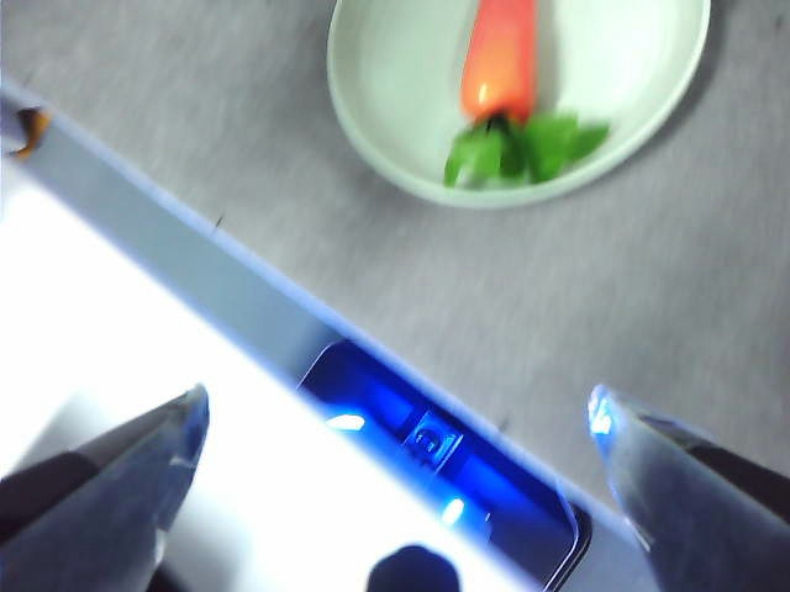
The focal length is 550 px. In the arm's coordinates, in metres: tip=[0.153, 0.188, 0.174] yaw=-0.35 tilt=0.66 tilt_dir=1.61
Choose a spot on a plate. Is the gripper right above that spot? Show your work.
Plate: at (619, 61)
Spot straight below the gripper: (492, 414)
Gap right in the picture ~ 0.073 m
Gap up in the picture ~ 0.184 m
Picture right, in the arm's axes = (cos(yaw), sin(yaw)) = (cos(-0.35), sin(-0.35)) = (0.939, -0.343)
Picture up, in the arm's axes = (-sin(yaw), cos(yaw)) = (0.343, 0.939)
Move = gap right * picture right + gap up * picture up = 0.073 * (0.939, -0.343) + 0.184 * (0.343, 0.939) = (0.132, 0.148) m
Target = tip + move = (0.153, 0.188) + (0.132, 0.148) = (0.285, 0.336) m
Distance to move = sqrt(0.132**2 + 0.148**2) = 0.198 m
Lined up (within 0.02 m)? 0.198 >= 0.02, so no
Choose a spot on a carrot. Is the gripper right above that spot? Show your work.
Carrot: at (500, 85)
Spot straight below the gripper: (492, 414)
Gap right in the picture ~ 0.015 m
Gap up in the picture ~ 0.159 m
Picture right, in the arm's axes = (cos(yaw), sin(yaw)) = (cos(-0.35), sin(-0.35)) = (0.939, -0.343)
Picture up, in the arm's axes = (-sin(yaw), cos(yaw)) = (0.343, 0.939)
Move = gap right * picture right + gap up * picture up = 0.015 * (0.939, -0.343) + 0.159 * (0.343, 0.939) = (0.069, 0.144) m
Target = tip + move = (0.153, 0.188) + (0.069, 0.144) = (0.222, 0.332) m
Distance to move = sqrt(0.069**2 + 0.144**2) = 0.160 m
Lined up (within 0.02 m)? 0.160 >= 0.02, so no
